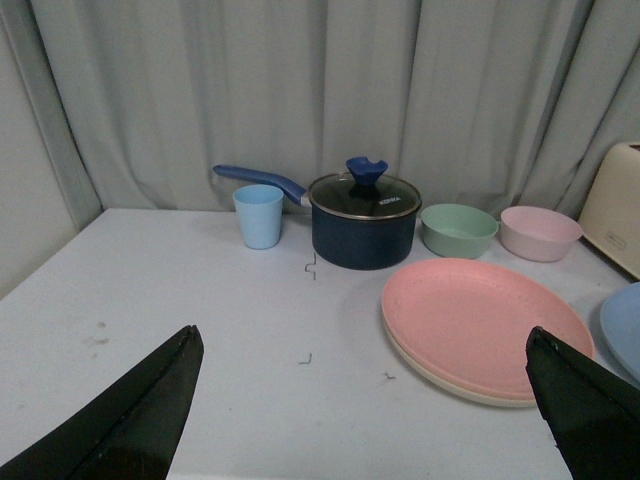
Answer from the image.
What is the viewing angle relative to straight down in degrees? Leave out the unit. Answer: 60
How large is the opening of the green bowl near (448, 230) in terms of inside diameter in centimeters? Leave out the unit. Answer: 11.4
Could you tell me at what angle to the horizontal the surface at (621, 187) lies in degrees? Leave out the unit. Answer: 89
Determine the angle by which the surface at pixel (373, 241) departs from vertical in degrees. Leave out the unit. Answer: 6
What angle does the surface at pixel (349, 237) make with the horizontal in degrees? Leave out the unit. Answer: 83
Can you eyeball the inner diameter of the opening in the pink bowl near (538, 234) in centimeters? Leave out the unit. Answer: 11.4
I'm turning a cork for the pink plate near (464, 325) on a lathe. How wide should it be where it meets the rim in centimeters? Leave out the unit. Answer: 21.1
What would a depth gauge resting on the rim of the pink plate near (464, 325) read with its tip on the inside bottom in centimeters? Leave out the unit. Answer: 2.7
